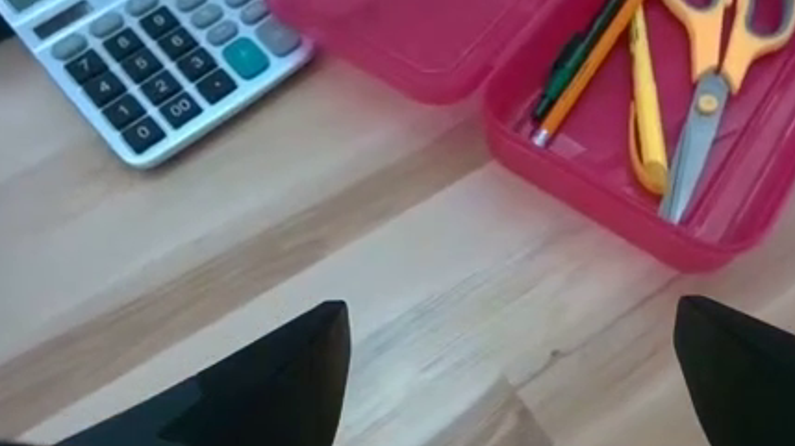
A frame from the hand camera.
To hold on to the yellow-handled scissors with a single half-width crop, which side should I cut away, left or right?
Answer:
Left
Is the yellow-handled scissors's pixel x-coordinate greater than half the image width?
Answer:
Yes
